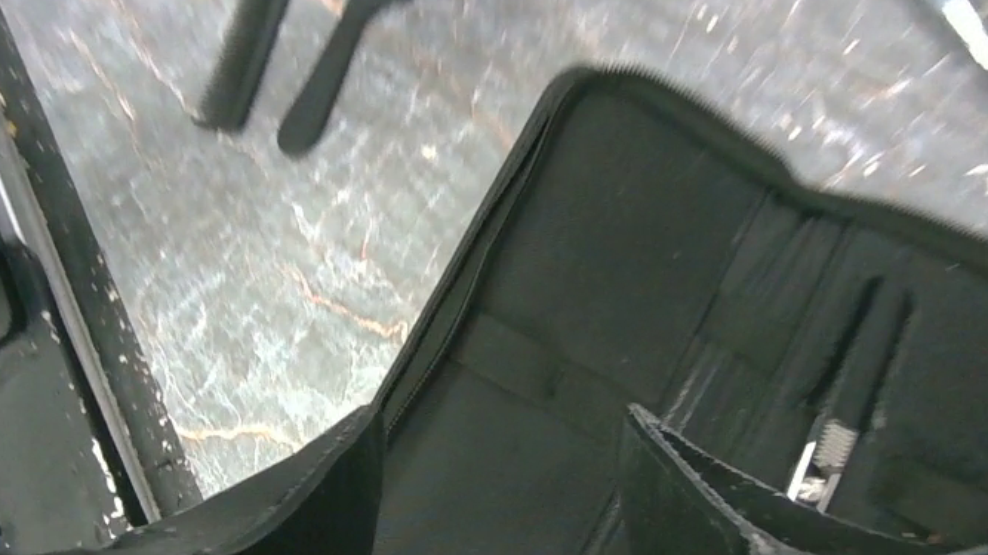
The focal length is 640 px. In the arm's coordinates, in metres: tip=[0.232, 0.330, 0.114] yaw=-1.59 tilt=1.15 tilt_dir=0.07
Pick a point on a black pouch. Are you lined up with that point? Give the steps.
Black pouch: pixel (871, 357)
Spot straight below the gripper: (543, 449)
Gap right in the picture ≈ 0.112 m
Gap up in the picture ≈ 0.029 m
Picture right, in the arm's axes = (cos(yaw), sin(yaw)) = (cos(-1.59), sin(-1.59)) = (-0.019, -1.000)
Picture up, in the arm's axes = (-sin(yaw), cos(yaw)) = (1.000, -0.019)
Move = gap right * picture right + gap up * picture up = 0.112 * (-0.019, -1.000) + 0.029 * (1.000, -0.019) = (0.027, -0.113) m
New position = tip + move = (0.232, 0.330) + (0.027, -0.113) = (0.259, 0.217) m
Length of the move = sqrt(0.027^2 + (-0.113)^2) = 0.116 m
Lined up (within 0.02 m)? 0.116 >= 0.02, so no
